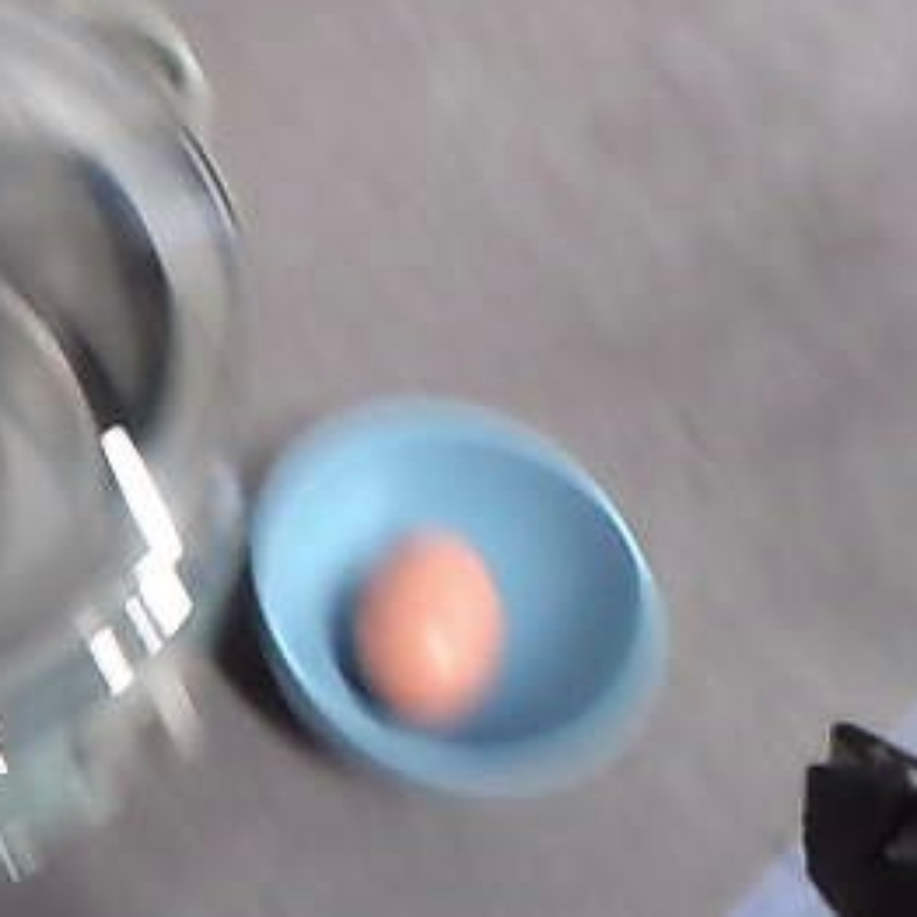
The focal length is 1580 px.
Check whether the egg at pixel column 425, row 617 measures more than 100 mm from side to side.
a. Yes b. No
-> b.
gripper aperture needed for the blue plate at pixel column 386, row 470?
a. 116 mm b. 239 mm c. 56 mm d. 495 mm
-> a.
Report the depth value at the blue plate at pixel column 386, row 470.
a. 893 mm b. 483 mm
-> b.
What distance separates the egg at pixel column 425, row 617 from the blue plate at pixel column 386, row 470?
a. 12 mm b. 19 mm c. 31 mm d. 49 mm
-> d.
